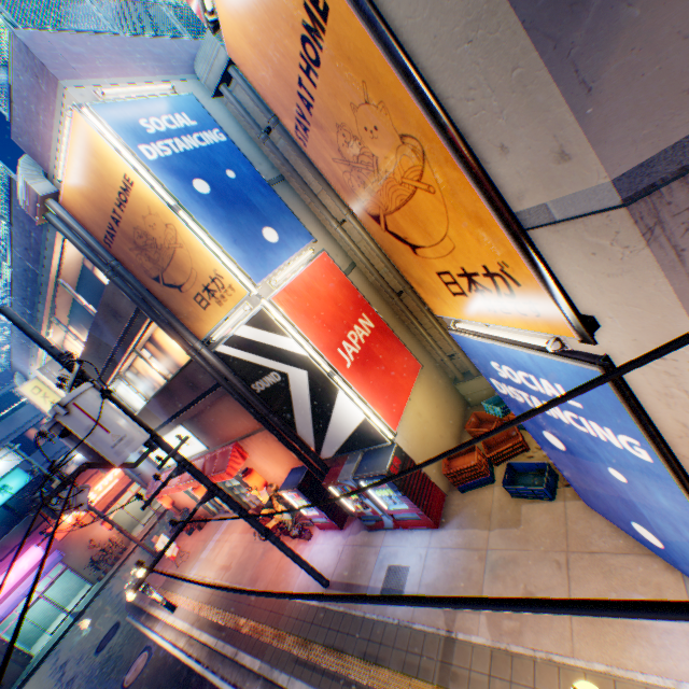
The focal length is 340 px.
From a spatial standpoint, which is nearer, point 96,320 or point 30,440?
point 96,320

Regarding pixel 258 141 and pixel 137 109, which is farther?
pixel 258 141

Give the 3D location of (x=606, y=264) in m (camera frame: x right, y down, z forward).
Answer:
(1.70, -0.52, 2.23)

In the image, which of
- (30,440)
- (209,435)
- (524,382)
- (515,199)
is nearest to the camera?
(515,199)

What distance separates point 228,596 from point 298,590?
3.91 m

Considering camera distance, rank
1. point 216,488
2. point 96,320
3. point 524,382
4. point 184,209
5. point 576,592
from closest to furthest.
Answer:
point 524,382 → point 576,592 → point 184,209 → point 216,488 → point 96,320

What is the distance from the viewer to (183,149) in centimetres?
730

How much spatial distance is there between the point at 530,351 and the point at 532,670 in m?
5.15

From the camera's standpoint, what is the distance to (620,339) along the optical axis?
2645mm

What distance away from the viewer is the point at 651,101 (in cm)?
159

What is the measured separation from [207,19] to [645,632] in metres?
9.54

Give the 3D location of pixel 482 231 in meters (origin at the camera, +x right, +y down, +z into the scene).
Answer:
(1.07, -0.87, 2.67)

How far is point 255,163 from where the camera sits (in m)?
8.77

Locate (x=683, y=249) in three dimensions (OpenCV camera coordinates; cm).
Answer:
(183, -51, 186)

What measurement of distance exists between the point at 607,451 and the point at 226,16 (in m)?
6.09

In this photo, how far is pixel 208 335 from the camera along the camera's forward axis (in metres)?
8.55

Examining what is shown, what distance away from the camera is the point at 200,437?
13867mm

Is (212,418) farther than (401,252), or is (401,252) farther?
(212,418)

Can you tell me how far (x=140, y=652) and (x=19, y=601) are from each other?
49.8ft

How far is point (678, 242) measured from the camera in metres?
1.85

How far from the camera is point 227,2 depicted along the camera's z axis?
3270mm

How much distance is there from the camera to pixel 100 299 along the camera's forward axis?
12.2 m

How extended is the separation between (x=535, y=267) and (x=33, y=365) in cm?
2106
